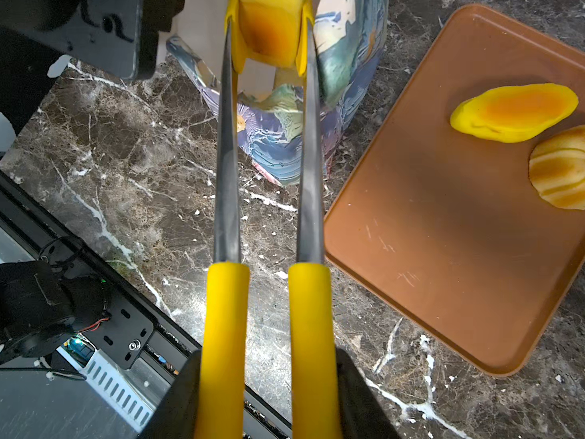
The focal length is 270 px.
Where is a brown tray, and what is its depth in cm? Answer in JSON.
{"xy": [445, 249], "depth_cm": 33.7}
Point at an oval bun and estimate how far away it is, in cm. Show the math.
Pixel: (514, 111)
Edge pixels: (512, 86), (516, 142)
Span in the image = √((516 - 512)² + (142 - 86)²) = 56 px
Physical span ≈ 6.2 cm
Distance from the camera = focal length · physical span / span in the image = 270 · 6.2 / 56 = 29.9 cm
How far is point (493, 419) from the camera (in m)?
0.31
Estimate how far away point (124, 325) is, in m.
0.37
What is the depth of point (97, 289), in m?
0.36
